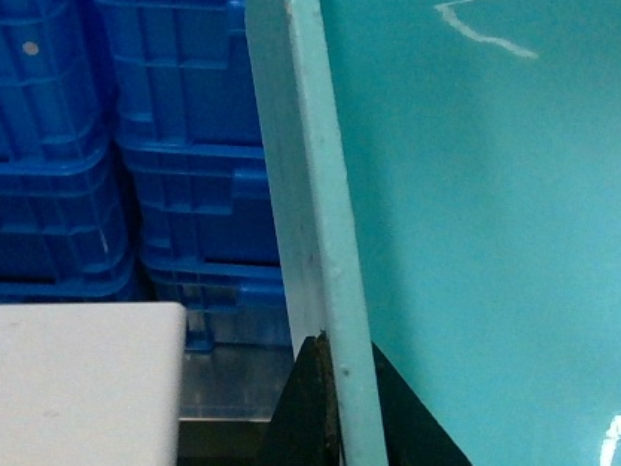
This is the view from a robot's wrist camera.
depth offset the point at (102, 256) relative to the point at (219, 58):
12.7 cm
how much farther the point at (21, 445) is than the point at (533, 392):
22.4 cm
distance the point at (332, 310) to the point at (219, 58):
42.9 cm
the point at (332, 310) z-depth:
7.7 cm
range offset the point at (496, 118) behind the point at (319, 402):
11.2 cm
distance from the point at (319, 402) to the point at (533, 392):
11.1 cm
